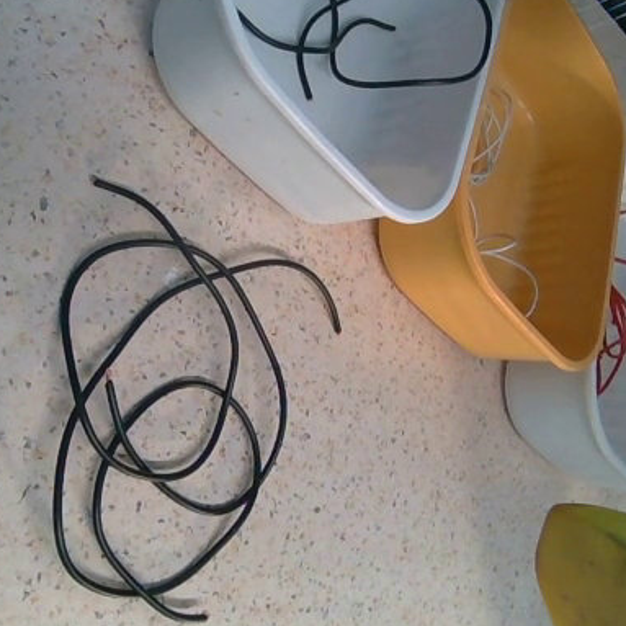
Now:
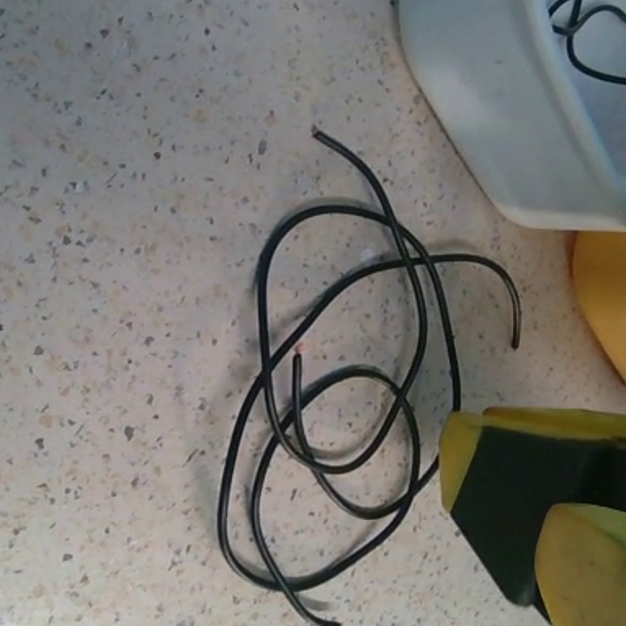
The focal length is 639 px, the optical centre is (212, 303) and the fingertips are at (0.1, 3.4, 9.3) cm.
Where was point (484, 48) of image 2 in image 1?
[223, 84]
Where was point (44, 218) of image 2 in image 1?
out of view
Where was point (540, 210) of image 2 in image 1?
[320, 209]
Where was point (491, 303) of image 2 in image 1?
[306, 297]
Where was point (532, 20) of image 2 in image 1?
[242, 58]
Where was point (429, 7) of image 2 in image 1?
[176, 55]
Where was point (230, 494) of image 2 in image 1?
[65, 520]
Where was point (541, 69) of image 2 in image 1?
[267, 98]
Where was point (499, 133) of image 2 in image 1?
[260, 152]
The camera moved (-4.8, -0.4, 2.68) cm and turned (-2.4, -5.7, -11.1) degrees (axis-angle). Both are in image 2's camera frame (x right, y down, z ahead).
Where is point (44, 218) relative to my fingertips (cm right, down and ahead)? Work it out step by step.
Same point in image 1: out of view, so can't triangulate
Depth by eye ~ 17.8 cm
Right of the camera = (x - centre x) * depth / focal length = (44 - 212) * 17.8 / 639 = -4.7 cm
Down from the camera = (y - centre y) * depth / focal length = (218 - 303) * 17.8 / 639 = -2.4 cm
Offset = (right, down, depth) - fingertips = (-4.7, -2.4, 17.8) - (0.1, 3.4, 9.3) = (-4.8, -5.8, 8.5) cm
Would the fingertips close on that exact spot? no
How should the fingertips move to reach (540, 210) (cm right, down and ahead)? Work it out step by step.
Same point in image 1: (320, 209)
Lens distortion: small
With the camera's turn undone = (320, 209) rotated by (2.4, 5.7, 11.1) degrees = (407, 209)
Shift in x = 407 - 540 = -133 px
Pixels from centre = 407 - 212 = 195 px
Depth = (focal length * move right - pixels from centre * move ahead) / shift = (639 * (-4.8) - 195 * 2.68) / (-133) = (-3067.2 - 522.6) / (-133) = -3589.8 / (-133) = 27.0 cm
Right of the camera ~ 14.0 cm
Down from the camera ~ -4.0 cm
Offset = (right, down, depth) - fingertips = (14.0, -4.0, 27.0) - (0.1, 3.4, 9.3) = (13.9, -7.4, 17.7) cm
Would the fingertips close on that exact spot? no
